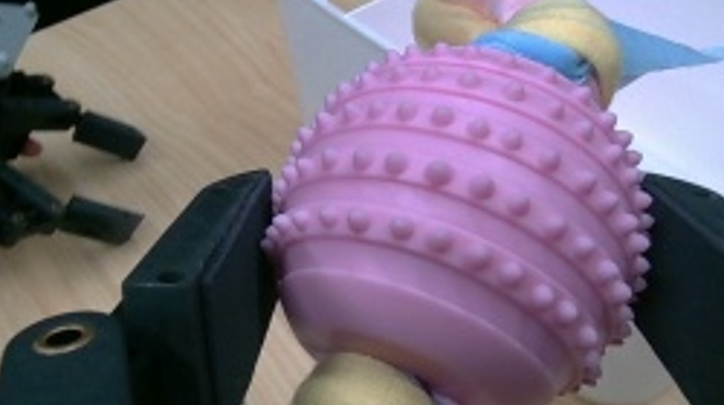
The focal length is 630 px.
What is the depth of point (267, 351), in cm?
31.8
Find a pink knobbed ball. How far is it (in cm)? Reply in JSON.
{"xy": [456, 244], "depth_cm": 7.5}
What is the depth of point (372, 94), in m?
0.09
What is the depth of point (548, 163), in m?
0.08
